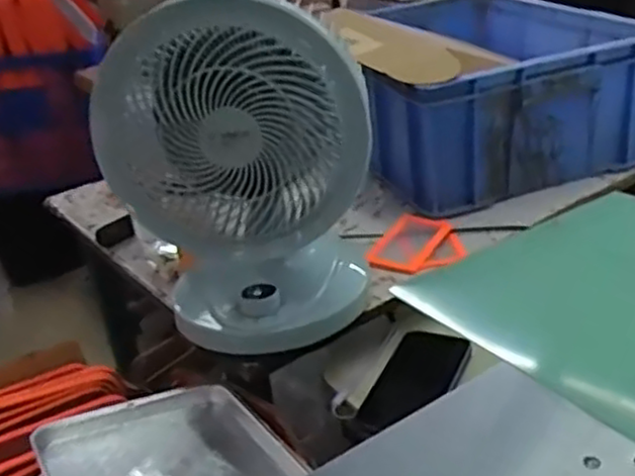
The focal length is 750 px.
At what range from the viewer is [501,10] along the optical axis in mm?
1126

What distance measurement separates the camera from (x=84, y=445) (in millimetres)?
650

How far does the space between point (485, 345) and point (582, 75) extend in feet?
1.182

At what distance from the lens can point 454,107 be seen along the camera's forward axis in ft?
2.674

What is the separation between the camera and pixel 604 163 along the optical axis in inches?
36.40

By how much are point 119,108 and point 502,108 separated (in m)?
0.430

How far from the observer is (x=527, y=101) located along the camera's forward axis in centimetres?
84.2

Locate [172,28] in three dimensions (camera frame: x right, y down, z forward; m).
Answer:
(-0.114, -0.165, 0.593)

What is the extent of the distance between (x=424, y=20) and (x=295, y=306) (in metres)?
0.665

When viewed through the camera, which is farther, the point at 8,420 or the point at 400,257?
the point at 400,257

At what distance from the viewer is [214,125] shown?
1.978ft

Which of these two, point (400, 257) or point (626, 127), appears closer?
point (400, 257)

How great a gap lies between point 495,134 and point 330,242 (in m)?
0.226

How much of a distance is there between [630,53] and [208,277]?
1.795 feet

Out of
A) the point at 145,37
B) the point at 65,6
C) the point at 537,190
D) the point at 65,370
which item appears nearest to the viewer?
the point at 145,37

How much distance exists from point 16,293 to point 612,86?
67.04 inches

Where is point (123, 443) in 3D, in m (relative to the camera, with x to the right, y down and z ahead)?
(-0.169, 0.179, 0.661)

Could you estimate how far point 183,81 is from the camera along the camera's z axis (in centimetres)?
59.7

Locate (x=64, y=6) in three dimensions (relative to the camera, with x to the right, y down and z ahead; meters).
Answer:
(-0.729, -0.667, 2.171)

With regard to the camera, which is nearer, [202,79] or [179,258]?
[202,79]

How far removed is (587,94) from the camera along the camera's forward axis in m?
0.867

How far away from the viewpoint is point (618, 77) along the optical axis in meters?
0.870

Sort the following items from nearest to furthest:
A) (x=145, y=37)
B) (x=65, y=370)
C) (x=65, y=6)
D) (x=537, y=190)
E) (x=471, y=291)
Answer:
1. (x=145, y=37)
2. (x=471, y=291)
3. (x=65, y=370)
4. (x=537, y=190)
5. (x=65, y=6)
